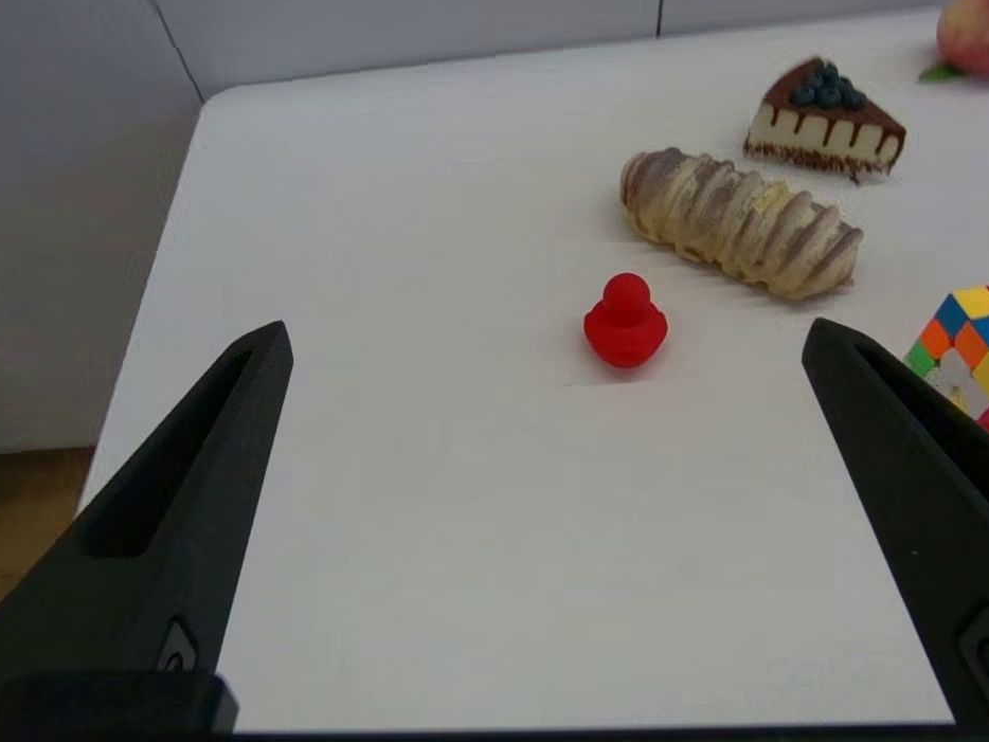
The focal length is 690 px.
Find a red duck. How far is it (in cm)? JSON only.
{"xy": [626, 322], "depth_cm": 37.9}
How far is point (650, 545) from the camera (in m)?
0.333
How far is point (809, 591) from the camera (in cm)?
31.4
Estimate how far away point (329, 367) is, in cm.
41.1
